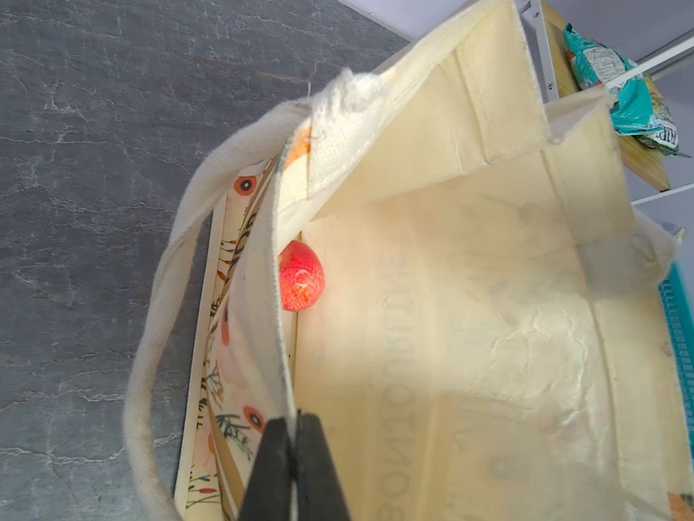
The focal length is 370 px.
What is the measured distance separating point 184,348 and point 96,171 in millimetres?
171

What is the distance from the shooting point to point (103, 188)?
0.988ft

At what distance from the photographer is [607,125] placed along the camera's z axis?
21.7 centimetres

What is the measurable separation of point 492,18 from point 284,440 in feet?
0.557

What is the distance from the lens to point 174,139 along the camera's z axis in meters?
0.352

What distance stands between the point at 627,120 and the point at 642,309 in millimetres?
429

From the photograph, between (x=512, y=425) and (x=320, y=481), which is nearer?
(x=320, y=481)

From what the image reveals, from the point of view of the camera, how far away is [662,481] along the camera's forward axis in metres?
0.246

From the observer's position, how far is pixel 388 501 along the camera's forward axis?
1.012 feet

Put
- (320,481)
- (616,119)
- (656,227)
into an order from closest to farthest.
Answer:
(320,481) < (656,227) < (616,119)

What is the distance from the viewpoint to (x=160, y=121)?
1.136 ft

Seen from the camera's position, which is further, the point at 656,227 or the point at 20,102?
the point at 20,102

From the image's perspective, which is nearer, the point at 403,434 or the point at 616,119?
the point at 403,434

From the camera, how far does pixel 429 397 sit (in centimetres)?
32.6

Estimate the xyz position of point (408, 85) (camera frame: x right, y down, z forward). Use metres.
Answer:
(0.024, -0.065, 0.150)

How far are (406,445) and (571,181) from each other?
8.51 inches

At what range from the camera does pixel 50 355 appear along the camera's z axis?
0.838 feet

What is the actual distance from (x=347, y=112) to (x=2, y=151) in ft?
1.038

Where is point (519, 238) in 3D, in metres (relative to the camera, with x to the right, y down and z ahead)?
(0.116, -0.015, 0.281)

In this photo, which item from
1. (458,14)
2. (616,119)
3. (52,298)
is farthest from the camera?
(616,119)

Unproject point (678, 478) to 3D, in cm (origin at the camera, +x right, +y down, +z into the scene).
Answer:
(17.4, 10.8, 24.2)

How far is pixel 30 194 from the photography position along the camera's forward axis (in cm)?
26.5

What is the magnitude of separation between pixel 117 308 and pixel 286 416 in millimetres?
269
